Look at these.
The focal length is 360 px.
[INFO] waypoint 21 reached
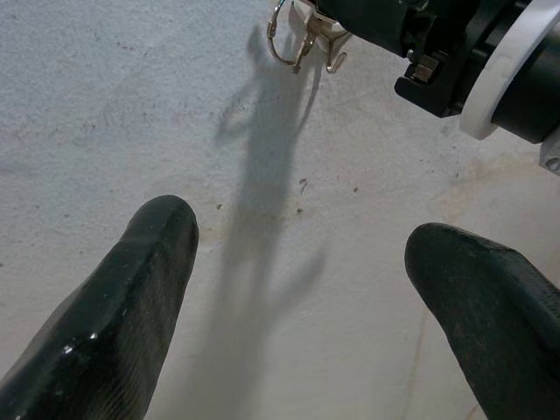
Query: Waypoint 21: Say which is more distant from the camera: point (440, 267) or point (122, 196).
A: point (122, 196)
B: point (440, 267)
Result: A: point (122, 196)
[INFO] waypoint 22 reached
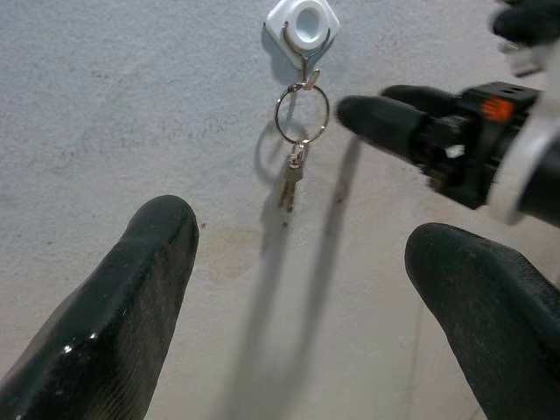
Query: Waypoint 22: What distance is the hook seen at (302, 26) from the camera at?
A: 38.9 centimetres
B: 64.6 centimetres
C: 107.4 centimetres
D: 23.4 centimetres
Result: D: 23.4 centimetres
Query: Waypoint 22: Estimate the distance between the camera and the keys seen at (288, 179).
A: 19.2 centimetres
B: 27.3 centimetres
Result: B: 27.3 centimetres
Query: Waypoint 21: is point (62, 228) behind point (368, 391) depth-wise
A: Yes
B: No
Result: B: No
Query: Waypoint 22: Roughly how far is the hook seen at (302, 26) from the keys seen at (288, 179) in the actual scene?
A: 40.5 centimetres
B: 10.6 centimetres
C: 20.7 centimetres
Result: B: 10.6 centimetres
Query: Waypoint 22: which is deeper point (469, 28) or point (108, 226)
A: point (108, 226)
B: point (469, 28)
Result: B: point (469, 28)
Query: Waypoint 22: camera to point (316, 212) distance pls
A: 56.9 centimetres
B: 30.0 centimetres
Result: B: 30.0 centimetres
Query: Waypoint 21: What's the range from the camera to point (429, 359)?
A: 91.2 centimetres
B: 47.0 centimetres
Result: B: 47.0 centimetres
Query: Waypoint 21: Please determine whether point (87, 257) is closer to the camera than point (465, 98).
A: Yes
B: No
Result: B: No
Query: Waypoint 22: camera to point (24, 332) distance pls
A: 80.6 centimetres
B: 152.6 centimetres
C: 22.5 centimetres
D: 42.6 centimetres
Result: C: 22.5 centimetres
